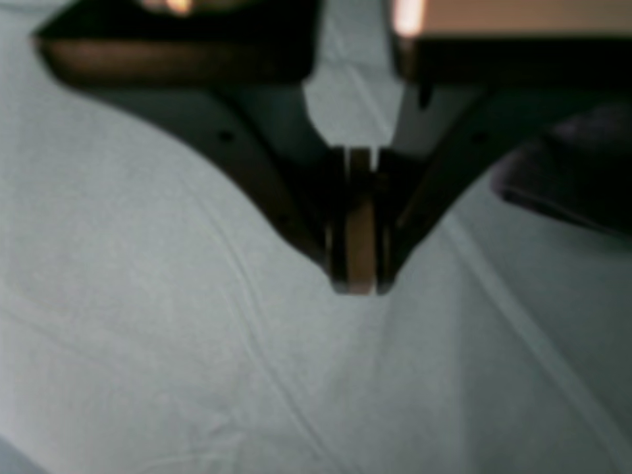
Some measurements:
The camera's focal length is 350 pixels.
Tell me the distance from the viewpoint to pixel [120, 168]. Report lengths in centimetres. 26.1
Estimate the camera's range to pixel [282, 246]. Report lengths in centimetres. 22.1
What's the distance to pixel [150, 196] from the camera position? Report lengths in centimetres. 25.4
What's the range from the camera to pixel [536, 436]? Report lengths in centimetres. 17.8
Looking at this photo, what's the depth of pixel [149, 430]? Report lengths in centimetres. 28.7
Is pixel [20, 143] more remote from the camera than pixel [467, 290]? (yes/no) yes
